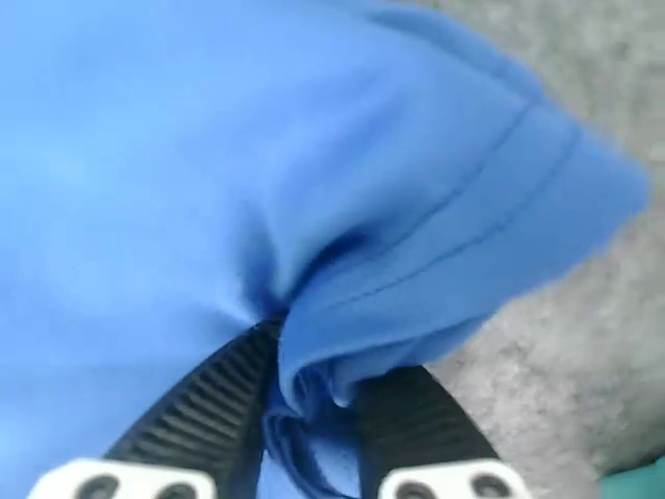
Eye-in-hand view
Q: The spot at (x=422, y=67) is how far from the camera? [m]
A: 0.093 m
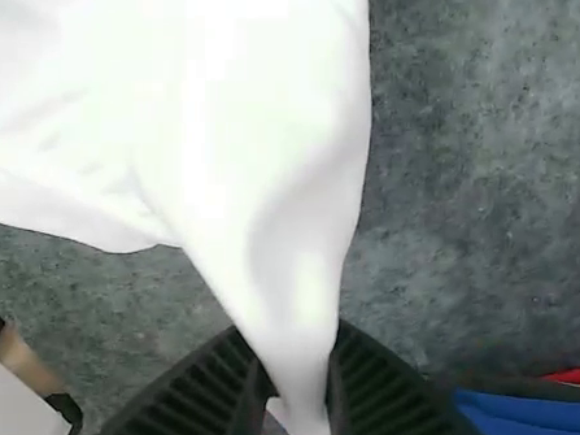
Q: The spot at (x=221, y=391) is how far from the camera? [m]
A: 0.103 m
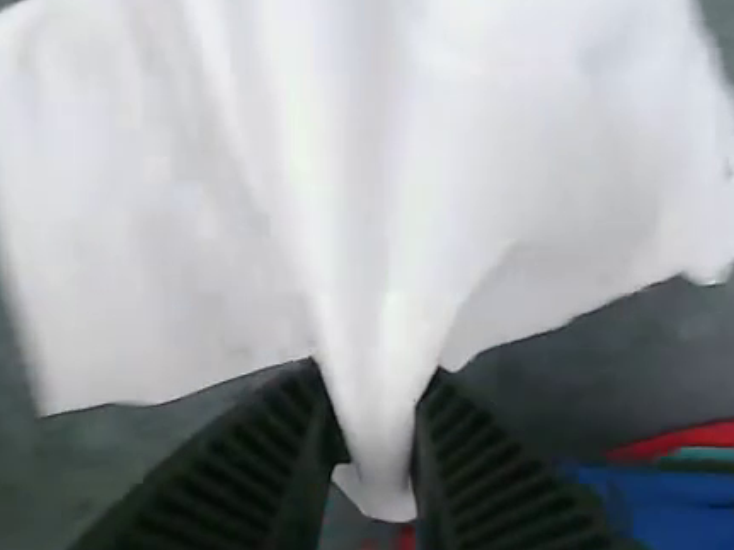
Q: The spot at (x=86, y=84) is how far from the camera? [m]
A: 0.192 m
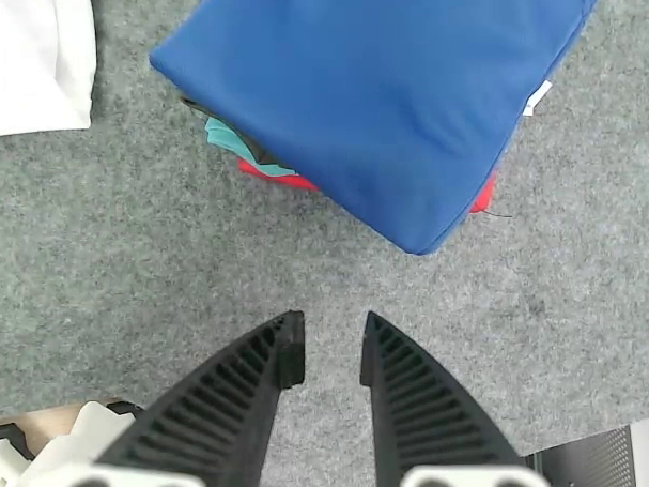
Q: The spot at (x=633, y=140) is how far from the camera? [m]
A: 0.343 m
